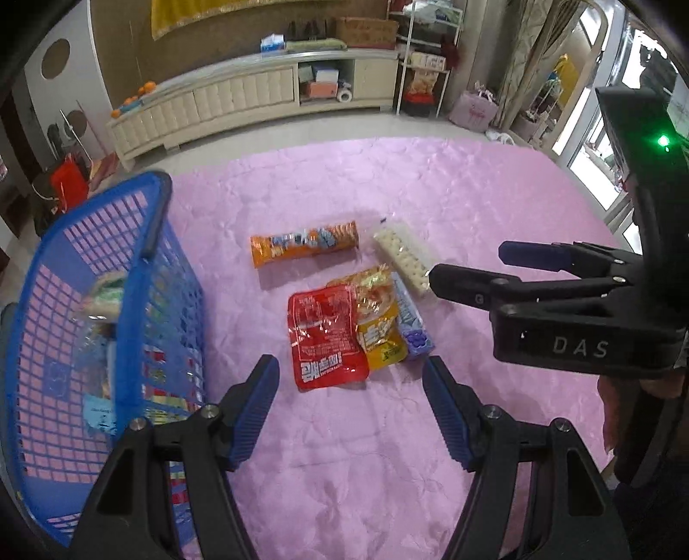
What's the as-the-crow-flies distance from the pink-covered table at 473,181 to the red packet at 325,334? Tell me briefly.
Just about 0.323 m.
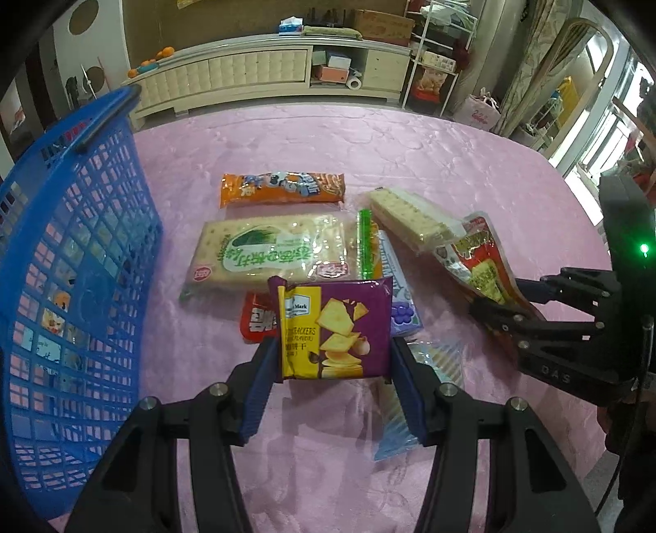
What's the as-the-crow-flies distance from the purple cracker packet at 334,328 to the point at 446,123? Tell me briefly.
Just about 0.423 m.
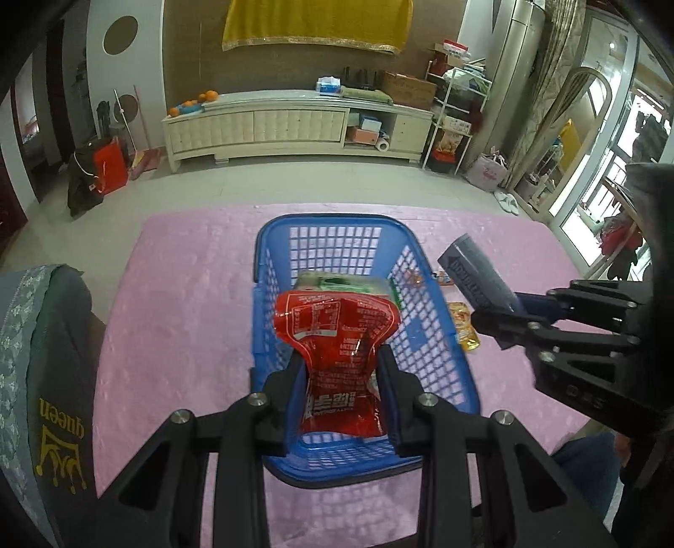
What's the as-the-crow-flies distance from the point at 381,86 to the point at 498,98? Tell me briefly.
Just about 0.850 m.
